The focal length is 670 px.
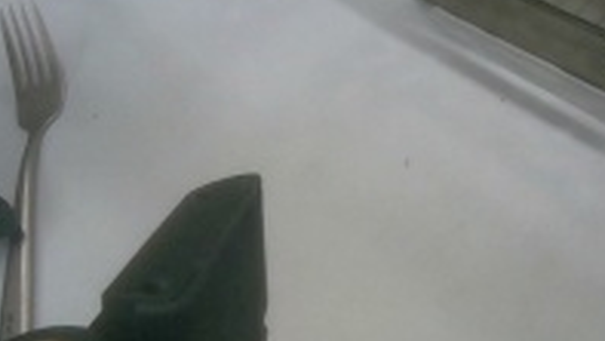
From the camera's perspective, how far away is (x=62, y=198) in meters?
0.29

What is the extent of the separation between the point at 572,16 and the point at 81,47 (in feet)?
0.77

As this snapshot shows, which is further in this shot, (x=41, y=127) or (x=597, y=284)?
(x=41, y=127)

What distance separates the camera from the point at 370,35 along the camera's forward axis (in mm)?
294

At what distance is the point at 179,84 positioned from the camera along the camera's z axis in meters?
0.31

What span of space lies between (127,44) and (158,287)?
282mm

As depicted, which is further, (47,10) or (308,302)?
(47,10)

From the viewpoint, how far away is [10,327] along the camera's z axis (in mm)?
263

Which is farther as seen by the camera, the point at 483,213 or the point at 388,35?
the point at 388,35

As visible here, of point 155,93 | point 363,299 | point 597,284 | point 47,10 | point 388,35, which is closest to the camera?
point 597,284

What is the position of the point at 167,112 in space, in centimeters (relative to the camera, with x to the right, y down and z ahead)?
(-5.8, -2.6, 30.3)

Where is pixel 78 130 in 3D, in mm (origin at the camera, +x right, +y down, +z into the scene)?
(-98, -18, 312)

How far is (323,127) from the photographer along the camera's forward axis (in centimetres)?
27.3

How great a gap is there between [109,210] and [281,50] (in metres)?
0.10

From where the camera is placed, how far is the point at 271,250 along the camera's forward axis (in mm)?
248

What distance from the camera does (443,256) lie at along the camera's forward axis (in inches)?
8.93

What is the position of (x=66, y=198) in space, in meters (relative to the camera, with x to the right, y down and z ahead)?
(-0.097, 0.012, 0.292)

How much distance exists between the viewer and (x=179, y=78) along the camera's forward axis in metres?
0.31

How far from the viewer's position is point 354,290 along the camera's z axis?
0.23 metres

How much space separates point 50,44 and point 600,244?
0.906ft

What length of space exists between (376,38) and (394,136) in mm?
55

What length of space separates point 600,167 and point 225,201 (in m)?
0.18

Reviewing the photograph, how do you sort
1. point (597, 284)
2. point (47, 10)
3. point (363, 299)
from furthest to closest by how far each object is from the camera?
point (47, 10) → point (363, 299) → point (597, 284)
